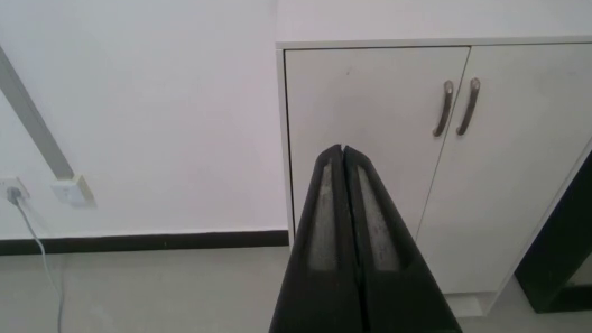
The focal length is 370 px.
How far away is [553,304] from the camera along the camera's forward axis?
93.2cm

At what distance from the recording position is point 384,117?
0.523 metres

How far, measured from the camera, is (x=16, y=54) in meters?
0.746

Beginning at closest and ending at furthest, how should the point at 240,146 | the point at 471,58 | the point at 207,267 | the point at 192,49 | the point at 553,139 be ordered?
the point at 471,58
the point at 553,139
the point at 192,49
the point at 240,146
the point at 207,267

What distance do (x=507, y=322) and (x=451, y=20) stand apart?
2.747 ft

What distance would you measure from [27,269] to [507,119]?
1.298 m

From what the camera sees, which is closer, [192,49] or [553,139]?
[553,139]

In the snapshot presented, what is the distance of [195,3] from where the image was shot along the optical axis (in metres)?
0.689

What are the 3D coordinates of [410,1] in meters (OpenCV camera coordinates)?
(0.177, -0.254, 0.561)

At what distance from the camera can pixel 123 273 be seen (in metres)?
1.084

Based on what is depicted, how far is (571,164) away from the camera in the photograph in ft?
1.959

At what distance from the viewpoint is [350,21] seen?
1.620 feet

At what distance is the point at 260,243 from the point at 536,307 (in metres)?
0.775

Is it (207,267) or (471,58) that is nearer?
(471,58)

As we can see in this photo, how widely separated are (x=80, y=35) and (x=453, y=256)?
0.867 metres

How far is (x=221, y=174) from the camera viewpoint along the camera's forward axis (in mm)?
952

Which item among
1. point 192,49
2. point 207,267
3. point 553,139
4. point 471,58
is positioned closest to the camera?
point 471,58

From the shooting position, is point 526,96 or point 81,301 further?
point 81,301

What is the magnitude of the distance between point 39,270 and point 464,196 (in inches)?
46.22

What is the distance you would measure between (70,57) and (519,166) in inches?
34.03

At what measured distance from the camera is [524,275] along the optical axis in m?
0.974

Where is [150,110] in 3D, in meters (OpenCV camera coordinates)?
(-0.319, -0.124, 0.830)

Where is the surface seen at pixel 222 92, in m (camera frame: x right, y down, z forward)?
(-0.156, -0.159, 0.802)
